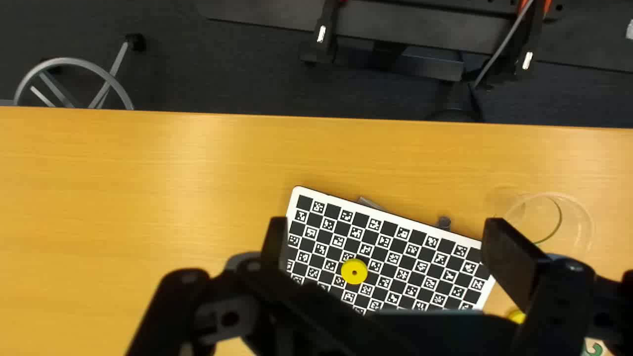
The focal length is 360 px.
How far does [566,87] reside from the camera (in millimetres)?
1359

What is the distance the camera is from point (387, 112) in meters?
1.464

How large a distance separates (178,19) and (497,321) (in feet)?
5.583

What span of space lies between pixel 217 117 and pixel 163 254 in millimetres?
232

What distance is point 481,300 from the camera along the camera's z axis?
1.672 feet

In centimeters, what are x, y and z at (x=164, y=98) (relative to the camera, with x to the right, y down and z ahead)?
(-66.3, -35.7, 157.5)

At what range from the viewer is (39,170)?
1.826 ft

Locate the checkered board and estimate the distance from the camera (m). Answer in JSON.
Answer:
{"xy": [420, 268], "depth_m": 0.504}

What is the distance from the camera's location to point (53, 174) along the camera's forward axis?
555 mm

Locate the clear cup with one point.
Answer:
(561, 222)

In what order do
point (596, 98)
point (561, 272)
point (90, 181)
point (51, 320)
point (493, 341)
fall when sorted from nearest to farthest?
point (493, 341) < point (561, 272) < point (90, 181) < point (51, 320) < point (596, 98)

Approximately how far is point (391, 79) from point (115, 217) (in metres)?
1.162

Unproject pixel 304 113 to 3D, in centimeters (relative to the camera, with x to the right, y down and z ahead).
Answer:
(-5.6, -27.6, 150.6)

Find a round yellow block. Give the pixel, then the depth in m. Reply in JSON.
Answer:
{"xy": [353, 271], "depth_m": 0.511}

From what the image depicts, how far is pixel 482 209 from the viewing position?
48.7 cm

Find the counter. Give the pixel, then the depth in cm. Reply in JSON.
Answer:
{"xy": [123, 207], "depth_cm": 55.3}

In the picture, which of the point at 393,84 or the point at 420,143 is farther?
the point at 393,84

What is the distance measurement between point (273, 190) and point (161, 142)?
0.577ft

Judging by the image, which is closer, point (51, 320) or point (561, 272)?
point (561, 272)

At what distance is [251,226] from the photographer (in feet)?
1.750

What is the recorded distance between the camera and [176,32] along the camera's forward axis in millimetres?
1520
